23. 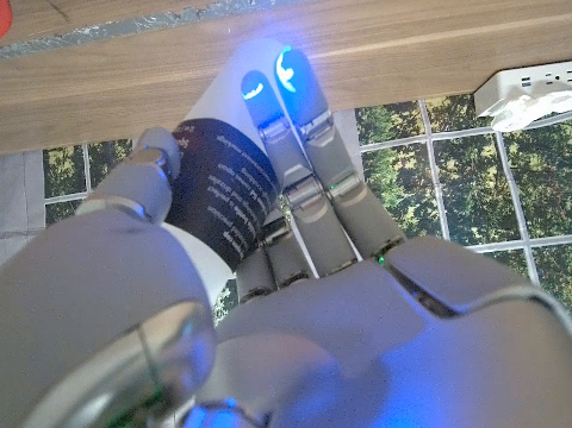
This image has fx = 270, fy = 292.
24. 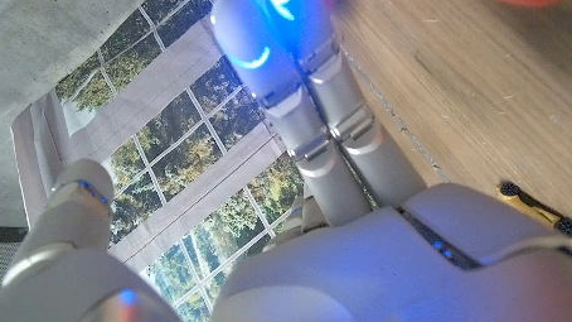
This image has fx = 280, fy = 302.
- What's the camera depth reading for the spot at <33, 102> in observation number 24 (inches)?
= 40.1
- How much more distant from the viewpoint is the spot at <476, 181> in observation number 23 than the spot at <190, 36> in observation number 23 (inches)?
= 6.2
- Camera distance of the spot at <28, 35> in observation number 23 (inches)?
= 12.1
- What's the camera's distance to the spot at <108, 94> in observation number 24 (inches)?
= 35.8
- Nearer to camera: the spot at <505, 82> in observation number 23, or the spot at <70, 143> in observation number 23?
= spot at <505, 82> in observation number 23
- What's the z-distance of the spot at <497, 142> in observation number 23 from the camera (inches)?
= 19.2
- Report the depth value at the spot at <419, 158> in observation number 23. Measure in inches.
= 19.5
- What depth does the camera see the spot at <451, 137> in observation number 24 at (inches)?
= 10.1
